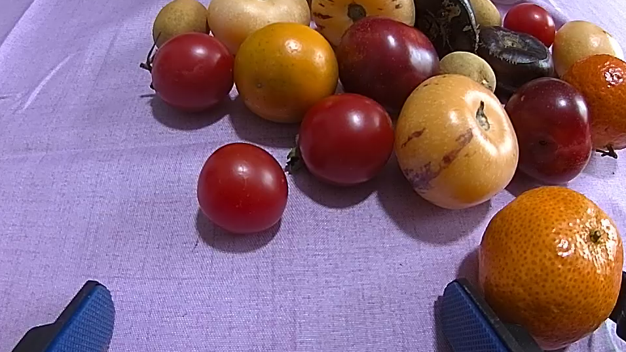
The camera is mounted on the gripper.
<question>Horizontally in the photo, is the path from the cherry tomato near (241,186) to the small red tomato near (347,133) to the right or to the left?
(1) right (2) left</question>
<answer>1</answer>
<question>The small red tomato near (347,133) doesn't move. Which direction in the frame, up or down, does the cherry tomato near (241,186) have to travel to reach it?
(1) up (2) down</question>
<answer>1</answer>
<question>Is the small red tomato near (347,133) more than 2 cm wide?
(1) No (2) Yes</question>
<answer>2</answer>
